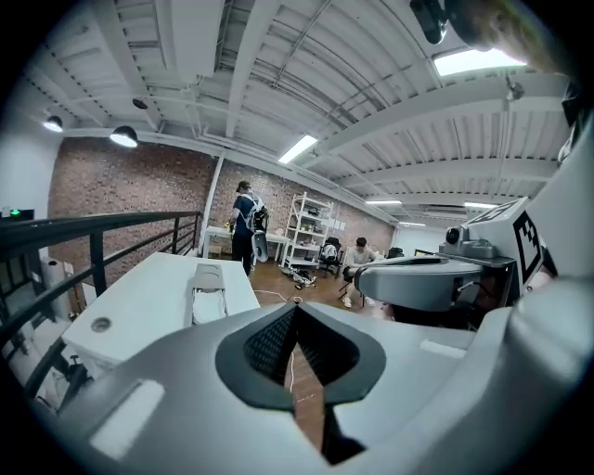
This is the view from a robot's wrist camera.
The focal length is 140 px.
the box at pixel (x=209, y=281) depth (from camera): 15.5 in
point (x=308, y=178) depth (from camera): 123.2 in
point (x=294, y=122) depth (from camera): 67.3 in
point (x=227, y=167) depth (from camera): 93.3 in
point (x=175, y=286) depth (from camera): 15.0 in
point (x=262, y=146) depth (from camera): 99.4 in
